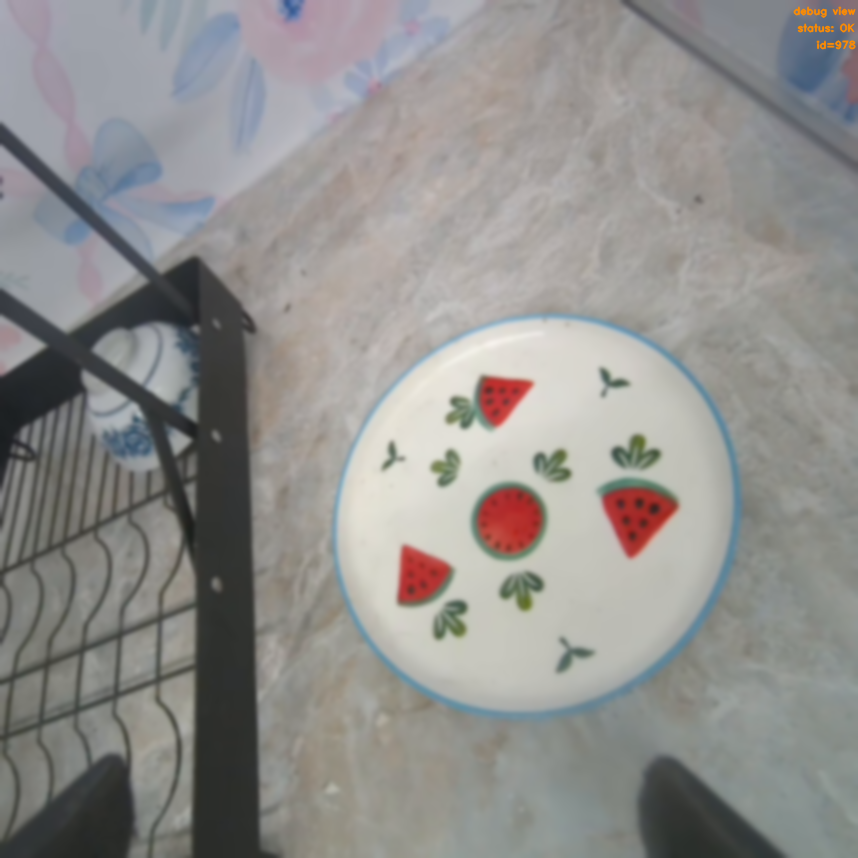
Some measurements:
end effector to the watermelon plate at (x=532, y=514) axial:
18cm
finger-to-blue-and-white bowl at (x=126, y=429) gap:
35cm
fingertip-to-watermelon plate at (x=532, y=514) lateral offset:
Right 8cm
